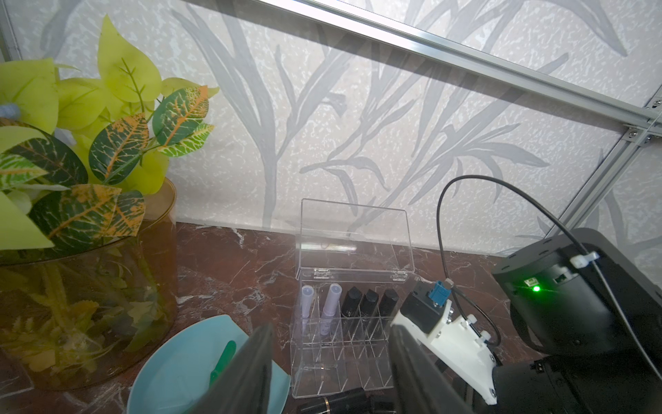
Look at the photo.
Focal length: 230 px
**How far away from the fingertips is the blue dish @ (x=187, y=357)? Use millimeters.**
269

**Up-down offset from the TCP line to the organizer @ (x=340, y=357), per the wrist camera? Use millimeters. Count up as positive.**
-224

**Should the TCP slide left or right to align with the organizer @ (x=340, y=357)?**
right

**From the fingertips, how far forward (along the gripper axis) is the organizer @ (x=340, y=357)? Use millimeters.**
130

